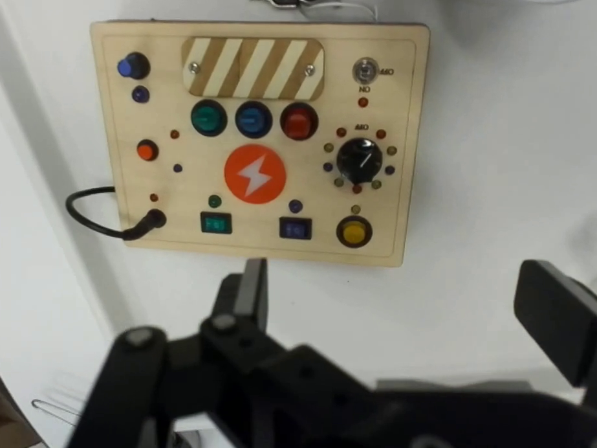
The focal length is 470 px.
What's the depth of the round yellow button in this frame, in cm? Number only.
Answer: 30.3
